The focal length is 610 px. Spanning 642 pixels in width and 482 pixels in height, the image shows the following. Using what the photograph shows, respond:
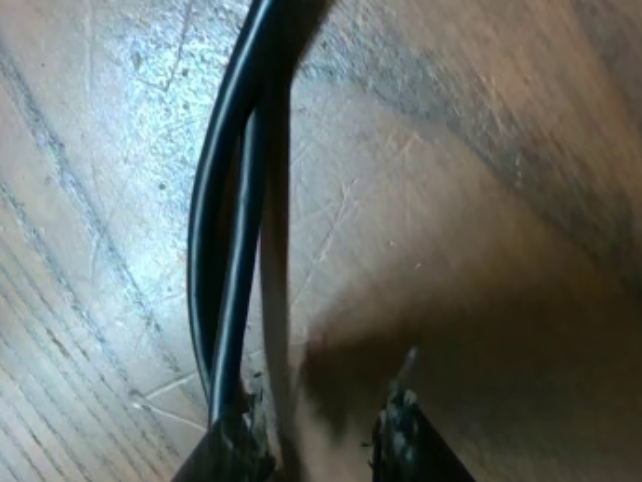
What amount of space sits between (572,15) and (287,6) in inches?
1.50

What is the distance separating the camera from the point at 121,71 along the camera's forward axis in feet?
0.32

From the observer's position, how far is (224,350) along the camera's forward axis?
4.02 inches

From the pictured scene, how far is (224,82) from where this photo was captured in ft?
0.29

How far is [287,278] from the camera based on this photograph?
0.10m

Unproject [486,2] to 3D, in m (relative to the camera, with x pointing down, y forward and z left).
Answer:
(-0.032, 0.080, -0.022)

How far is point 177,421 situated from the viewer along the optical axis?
11.7cm

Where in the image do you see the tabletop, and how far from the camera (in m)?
[611, 120], 0.081 m

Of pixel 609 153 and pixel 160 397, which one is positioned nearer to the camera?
pixel 609 153

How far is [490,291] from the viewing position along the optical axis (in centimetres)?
9.3

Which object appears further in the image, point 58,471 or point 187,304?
point 58,471

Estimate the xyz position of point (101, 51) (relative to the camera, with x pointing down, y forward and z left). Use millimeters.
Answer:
(-31, 96, 35)

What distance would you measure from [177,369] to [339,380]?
3.1 cm

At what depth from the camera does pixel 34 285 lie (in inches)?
4.52

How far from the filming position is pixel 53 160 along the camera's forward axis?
4.12 inches

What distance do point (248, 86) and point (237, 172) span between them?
1.4cm

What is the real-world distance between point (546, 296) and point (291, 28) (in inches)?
2.16

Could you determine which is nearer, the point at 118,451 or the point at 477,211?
the point at 477,211
